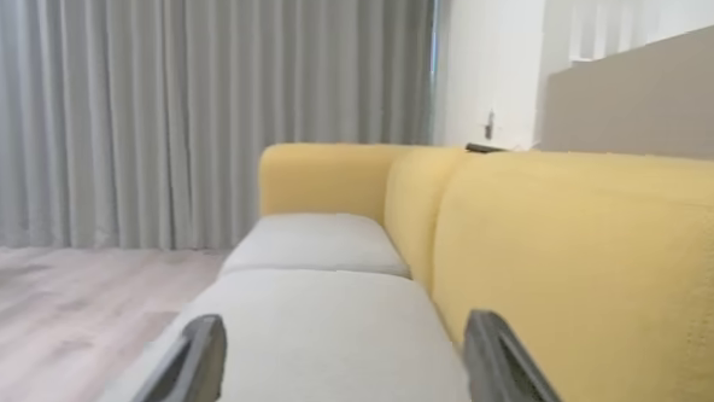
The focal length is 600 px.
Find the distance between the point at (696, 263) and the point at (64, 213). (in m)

3.70

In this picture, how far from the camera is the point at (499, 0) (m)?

2.23

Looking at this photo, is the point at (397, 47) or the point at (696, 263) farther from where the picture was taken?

point at (397, 47)

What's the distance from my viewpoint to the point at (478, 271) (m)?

1.08

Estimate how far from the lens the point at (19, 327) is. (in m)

2.05

